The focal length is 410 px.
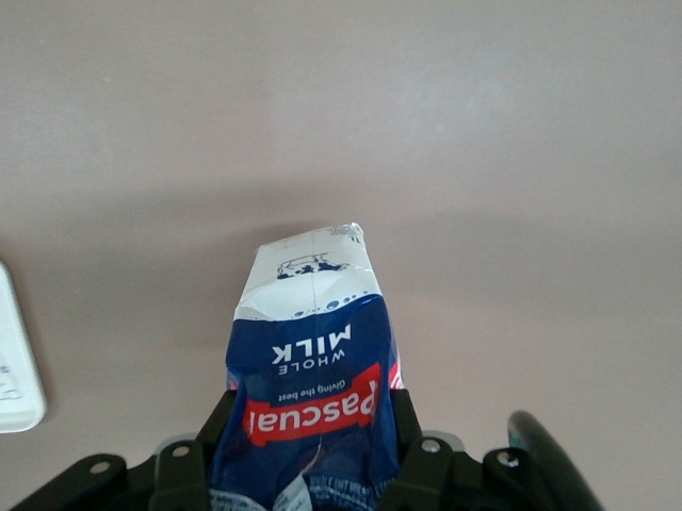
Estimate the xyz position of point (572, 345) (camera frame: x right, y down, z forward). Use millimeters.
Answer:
(255, 98, 456)

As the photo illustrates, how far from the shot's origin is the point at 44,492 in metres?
0.097

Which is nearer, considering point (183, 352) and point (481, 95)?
point (481, 95)

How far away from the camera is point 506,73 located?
384mm

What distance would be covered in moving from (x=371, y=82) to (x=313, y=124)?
0.218ft

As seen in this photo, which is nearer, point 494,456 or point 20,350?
point 494,456

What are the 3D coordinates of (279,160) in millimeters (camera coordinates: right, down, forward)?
(-63, -96, 406)

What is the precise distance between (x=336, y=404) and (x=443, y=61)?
1.146 ft

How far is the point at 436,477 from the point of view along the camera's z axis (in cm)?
9.8

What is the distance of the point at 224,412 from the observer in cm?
13.7

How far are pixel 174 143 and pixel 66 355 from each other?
0.273 m

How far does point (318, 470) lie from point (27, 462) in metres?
0.566

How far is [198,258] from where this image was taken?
0.432m

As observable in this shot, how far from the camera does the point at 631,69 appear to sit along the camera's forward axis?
0.383 meters

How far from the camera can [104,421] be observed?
48.3 centimetres

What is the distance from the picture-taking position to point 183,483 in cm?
9.4

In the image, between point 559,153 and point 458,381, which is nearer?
point 559,153
